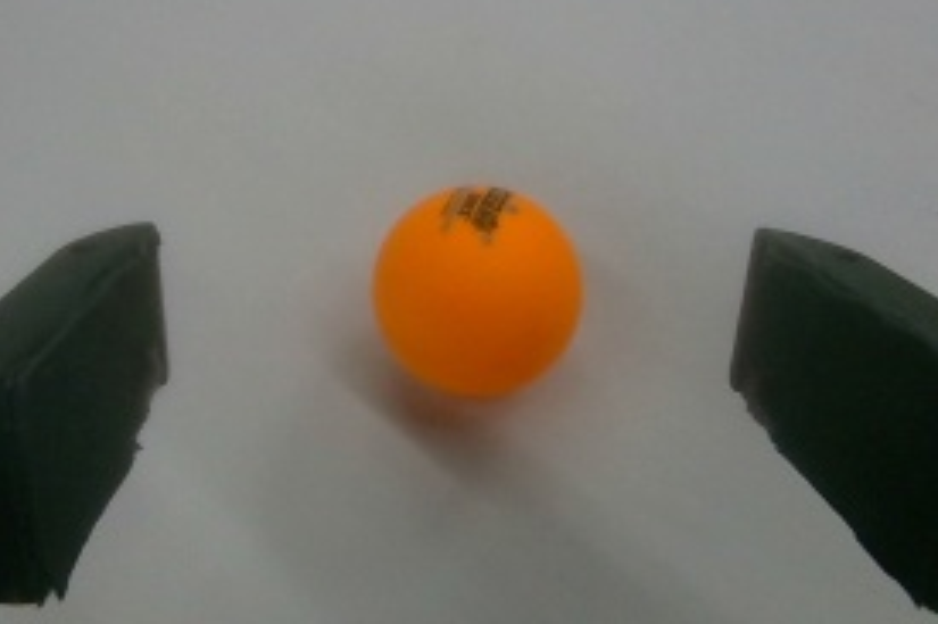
the ball - width (centimeters): 3.9
depth at the ball (centimeters): 12.9
